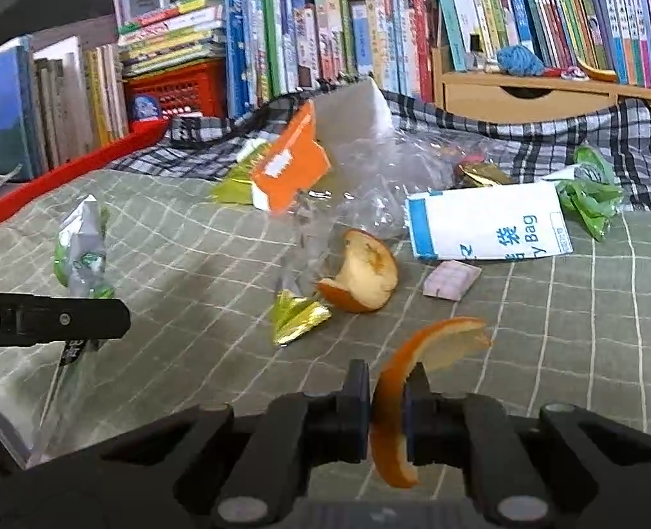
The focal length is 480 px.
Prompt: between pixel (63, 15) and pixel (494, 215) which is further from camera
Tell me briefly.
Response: I'd go with pixel (63, 15).

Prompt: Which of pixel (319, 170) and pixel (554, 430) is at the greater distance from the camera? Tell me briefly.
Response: Farther: pixel (319, 170)

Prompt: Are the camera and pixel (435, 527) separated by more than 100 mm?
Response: No.

